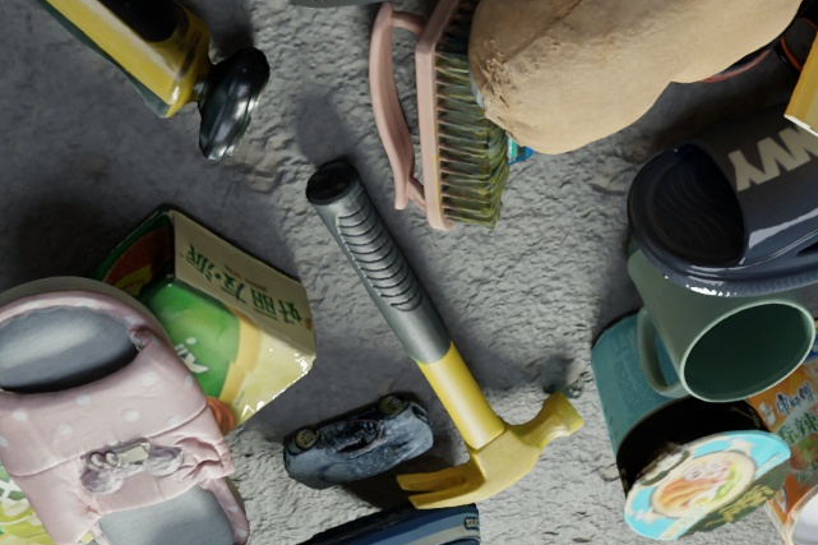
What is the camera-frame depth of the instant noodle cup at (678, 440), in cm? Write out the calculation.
Opposite edges: (596, 338), (764, 504)
Actual size across the view ≈ 15.5 cm
Apparent size = √((764 - 596)² + (504 - 338)²) = 236 px
Focal length ≈ 1170 px
Distance from the camera = focal length × actual size / apparent size = 1170 × 15.5 / 236 = 76.8 cm
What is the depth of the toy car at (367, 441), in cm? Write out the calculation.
Opposite edges: (287, 472), (429, 416)
Actual size across the view ≈ 10.4 cm
Apparent size = √((429 - 287)² + (472 - 416)²) = 153 px
Distance from the camera = focal length × actual size / apparent size = 1170 × 10.4 / 153 = 79.5 cm
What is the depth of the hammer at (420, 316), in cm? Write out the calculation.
Opposite edges: (307, 181), (548, 444)
Actual size across the view ≈ 22.3 cm
Apparent size = √((548 - 307)² + (444 - 181)²) = 357 px
Distance from the camera = focal length × actual size / apparent size = 1170 × 22.3 / 357 = 73.1 cm
